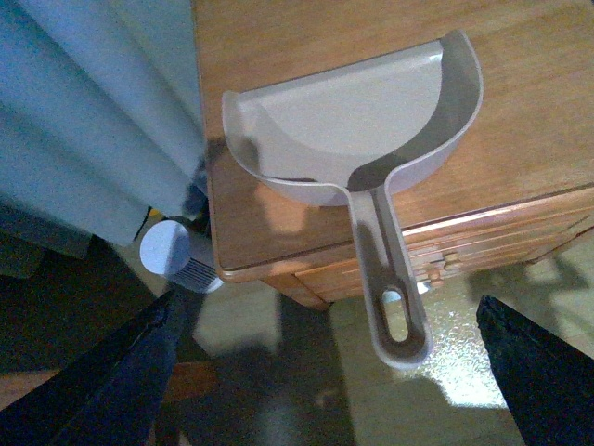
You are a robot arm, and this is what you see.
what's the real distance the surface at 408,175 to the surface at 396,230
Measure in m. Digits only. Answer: 0.062
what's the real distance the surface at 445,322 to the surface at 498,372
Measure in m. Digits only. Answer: 0.647
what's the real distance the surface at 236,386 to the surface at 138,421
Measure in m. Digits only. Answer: 0.739
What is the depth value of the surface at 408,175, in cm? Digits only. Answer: 27.0
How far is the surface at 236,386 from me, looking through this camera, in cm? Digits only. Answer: 75.5
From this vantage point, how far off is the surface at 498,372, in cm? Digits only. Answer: 9.4
